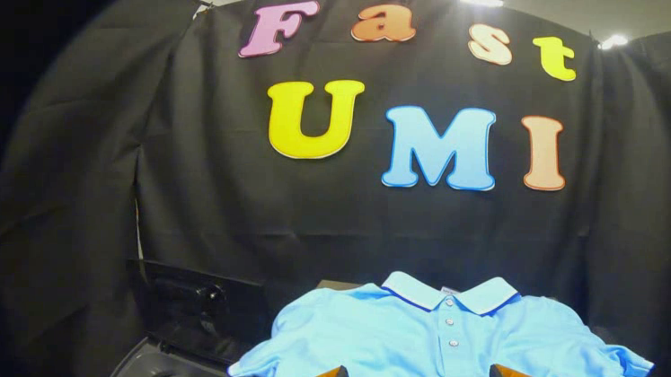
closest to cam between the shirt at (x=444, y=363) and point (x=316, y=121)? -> the shirt at (x=444, y=363)
